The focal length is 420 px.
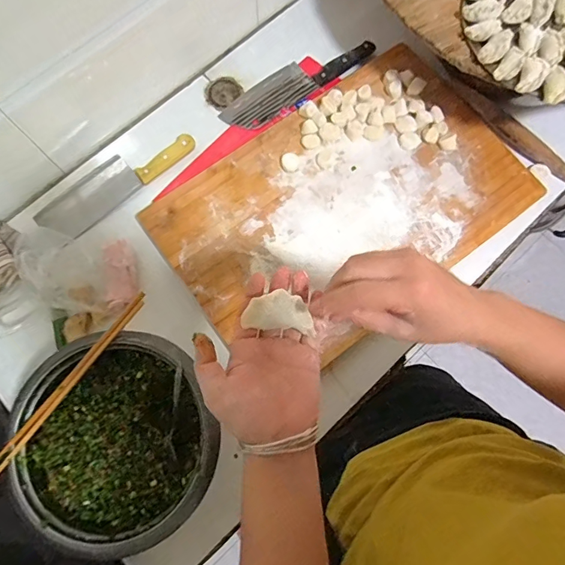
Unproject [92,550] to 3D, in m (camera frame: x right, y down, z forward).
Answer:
(-0.216, 0.305, 0.475)

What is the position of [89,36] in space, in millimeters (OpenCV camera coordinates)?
(-304, -389, 660)

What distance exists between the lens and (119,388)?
21.94 inches

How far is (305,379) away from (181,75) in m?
0.645

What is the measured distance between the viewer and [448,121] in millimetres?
709

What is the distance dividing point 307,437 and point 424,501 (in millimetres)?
133

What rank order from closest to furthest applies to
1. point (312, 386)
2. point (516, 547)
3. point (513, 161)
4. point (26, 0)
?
point (516, 547)
point (312, 386)
point (26, 0)
point (513, 161)

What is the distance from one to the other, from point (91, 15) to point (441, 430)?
30.12 inches

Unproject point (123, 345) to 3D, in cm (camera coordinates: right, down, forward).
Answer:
(-20.6, 8.1, 53.9)

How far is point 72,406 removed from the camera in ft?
1.828

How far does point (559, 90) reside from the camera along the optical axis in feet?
1.802

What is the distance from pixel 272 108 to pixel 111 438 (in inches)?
23.30

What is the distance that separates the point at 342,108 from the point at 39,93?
48.5 cm

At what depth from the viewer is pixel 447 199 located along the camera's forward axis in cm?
68.8

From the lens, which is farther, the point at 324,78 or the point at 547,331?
the point at 324,78

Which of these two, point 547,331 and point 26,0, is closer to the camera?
point 547,331

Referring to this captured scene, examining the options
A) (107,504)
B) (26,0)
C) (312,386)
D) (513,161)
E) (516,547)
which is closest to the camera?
(516,547)

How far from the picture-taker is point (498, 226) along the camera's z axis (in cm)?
67.8

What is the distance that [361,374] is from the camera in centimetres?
63.9

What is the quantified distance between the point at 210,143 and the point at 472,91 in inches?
18.12

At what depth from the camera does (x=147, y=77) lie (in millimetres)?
730

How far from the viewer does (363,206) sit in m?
0.685
